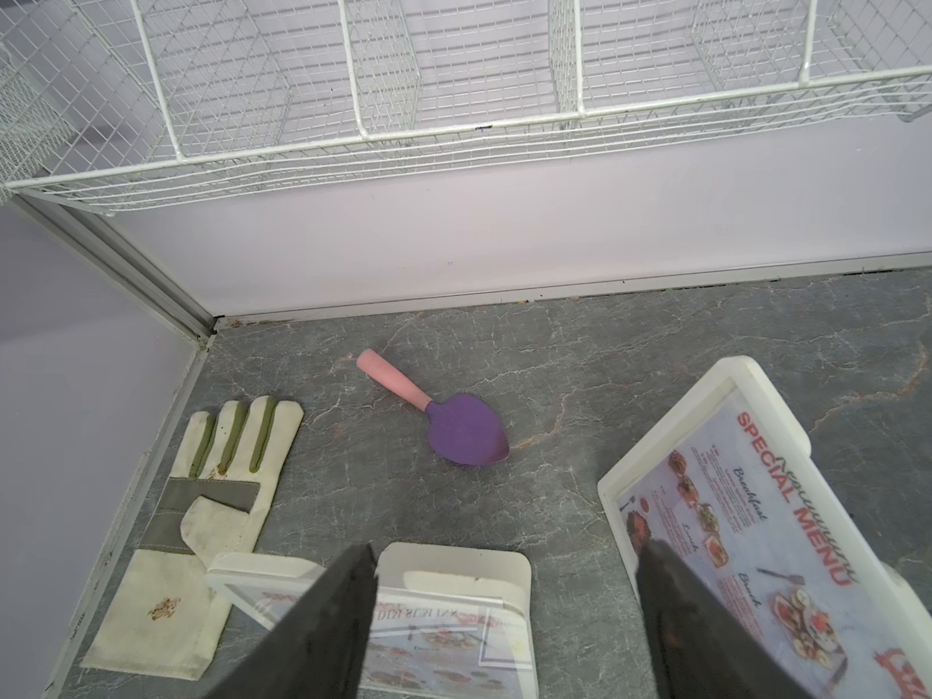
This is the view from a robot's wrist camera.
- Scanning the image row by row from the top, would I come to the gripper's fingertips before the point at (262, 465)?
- No.
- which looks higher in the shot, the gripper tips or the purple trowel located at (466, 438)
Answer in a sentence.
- The purple trowel located at (466, 438) is higher in the shot.
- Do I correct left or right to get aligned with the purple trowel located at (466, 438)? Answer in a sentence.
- To line up with the purple trowel located at (466, 438), the gripper must shift left.
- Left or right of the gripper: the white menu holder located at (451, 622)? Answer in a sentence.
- To line up with the white menu holder located at (451, 622), the gripper must shift left.
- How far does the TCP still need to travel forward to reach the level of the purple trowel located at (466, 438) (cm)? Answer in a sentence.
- The approach-axis offset between the TCP and the purple trowel located at (466, 438) is 28.2 centimetres.
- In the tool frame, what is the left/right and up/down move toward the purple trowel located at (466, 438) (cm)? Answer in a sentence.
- Aligning the claw with the purple trowel located at (466, 438) in the tool frame takes 3.3 centimetres left and 19.5 centimetres down.
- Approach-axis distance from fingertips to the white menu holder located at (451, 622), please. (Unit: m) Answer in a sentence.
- The along-axis distance from the fingertips to the white menu holder located at (451, 622) works out to 0.049 metres.
